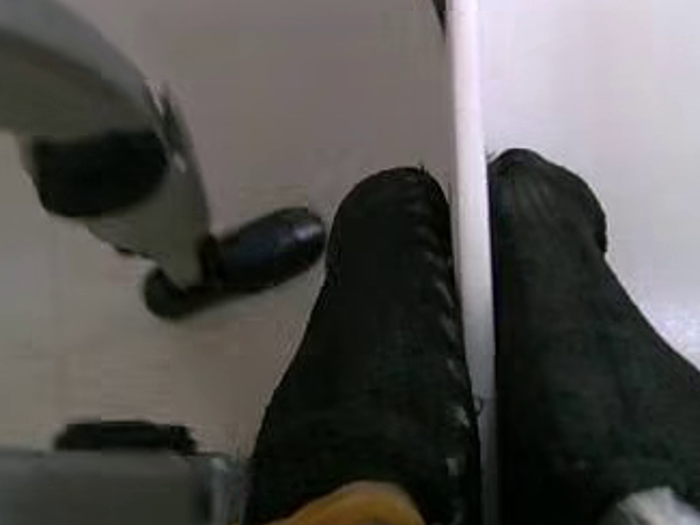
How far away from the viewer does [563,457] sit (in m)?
0.063

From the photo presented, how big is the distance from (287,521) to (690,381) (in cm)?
3.1

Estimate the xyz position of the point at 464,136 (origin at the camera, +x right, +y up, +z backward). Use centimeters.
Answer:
(1.1, 1.2, -8.1)

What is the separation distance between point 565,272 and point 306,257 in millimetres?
711

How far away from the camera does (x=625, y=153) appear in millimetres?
135

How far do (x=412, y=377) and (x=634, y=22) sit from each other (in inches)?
3.93

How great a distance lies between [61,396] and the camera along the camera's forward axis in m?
0.850

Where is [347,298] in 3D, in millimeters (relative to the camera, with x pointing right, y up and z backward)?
(0, -3, -69)

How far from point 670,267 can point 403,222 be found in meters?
0.072

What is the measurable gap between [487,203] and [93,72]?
352 mm

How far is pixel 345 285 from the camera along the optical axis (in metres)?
0.071

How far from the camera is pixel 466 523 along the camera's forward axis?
0.064 metres

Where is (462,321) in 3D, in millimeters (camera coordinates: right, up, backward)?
(9, -5, -72)

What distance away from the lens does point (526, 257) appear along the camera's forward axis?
0.240ft

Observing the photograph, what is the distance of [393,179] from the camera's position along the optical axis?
0.273ft

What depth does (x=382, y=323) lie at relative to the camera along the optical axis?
2.61 inches

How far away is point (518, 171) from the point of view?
84 millimetres
